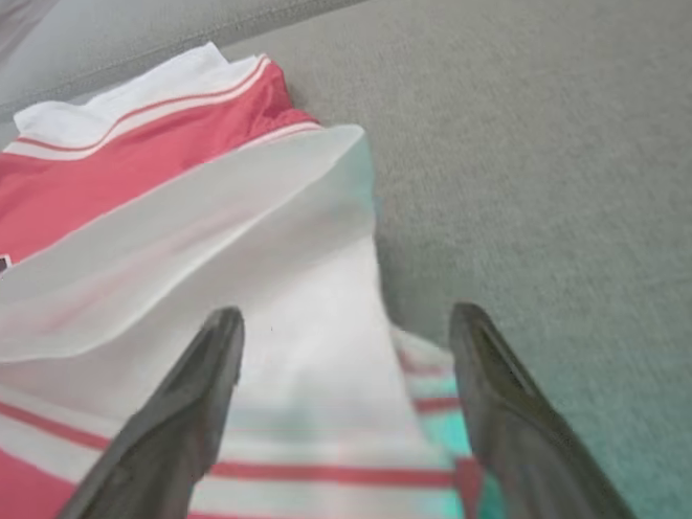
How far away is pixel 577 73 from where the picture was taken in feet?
0.692

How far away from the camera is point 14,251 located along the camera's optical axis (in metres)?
0.218

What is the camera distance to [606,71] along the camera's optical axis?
0.207 m

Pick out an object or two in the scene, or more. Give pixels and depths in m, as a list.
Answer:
- white sleeve (297, 322): 0.141 m

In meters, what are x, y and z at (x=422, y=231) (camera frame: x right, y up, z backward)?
(0.025, 0.009, -0.171)

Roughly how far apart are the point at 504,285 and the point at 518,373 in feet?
0.221

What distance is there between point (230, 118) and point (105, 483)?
193mm

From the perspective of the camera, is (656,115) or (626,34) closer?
(656,115)

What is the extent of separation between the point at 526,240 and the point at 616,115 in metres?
0.068

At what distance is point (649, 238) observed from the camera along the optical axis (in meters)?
0.149

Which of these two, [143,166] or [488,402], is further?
[143,166]

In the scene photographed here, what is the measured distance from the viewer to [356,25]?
30.8 centimetres

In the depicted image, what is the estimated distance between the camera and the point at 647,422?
0.118m

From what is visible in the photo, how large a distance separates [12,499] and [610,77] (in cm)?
24.5

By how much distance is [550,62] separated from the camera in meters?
0.222

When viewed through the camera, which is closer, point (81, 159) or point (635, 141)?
point (635, 141)

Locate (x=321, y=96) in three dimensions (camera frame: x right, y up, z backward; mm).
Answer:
(-12, 78, -250)

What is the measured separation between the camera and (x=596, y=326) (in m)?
0.135
